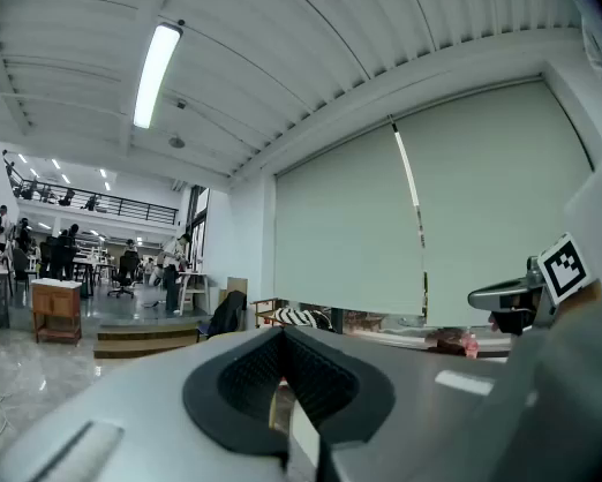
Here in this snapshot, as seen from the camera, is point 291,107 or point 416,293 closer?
point 416,293

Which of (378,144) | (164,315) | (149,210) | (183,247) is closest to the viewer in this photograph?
(378,144)

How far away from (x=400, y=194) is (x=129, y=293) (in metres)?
5.429

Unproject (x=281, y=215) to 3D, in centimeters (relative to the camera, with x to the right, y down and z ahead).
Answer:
(-26.3, -36.5, 240.2)

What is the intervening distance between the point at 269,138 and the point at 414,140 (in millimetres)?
1809

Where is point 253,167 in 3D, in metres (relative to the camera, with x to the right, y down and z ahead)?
(-0.735, -1.156, 2.545)

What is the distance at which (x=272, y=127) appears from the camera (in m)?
2.019

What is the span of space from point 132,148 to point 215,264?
256.5cm

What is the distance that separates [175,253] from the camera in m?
2.820

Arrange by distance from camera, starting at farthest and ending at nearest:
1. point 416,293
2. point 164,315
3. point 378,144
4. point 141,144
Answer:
1. point 164,315
2. point 141,144
3. point 378,144
4. point 416,293

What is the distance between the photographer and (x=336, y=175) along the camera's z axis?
1.884 m

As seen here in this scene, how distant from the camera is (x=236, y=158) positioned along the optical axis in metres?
2.598

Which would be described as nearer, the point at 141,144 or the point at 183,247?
the point at 141,144

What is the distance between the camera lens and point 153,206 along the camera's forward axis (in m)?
4.664

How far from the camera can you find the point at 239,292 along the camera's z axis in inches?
80.25

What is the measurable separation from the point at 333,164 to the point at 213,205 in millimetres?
2990

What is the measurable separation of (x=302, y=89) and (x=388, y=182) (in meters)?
1.309

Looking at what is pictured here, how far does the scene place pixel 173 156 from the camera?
2247 mm

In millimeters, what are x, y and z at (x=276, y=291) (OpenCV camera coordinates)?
(-327, 677, 2269)

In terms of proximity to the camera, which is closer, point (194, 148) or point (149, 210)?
point (194, 148)

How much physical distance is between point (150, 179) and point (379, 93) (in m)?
6.817

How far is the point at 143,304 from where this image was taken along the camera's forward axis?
2577 mm

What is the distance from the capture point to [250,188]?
2679 millimetres
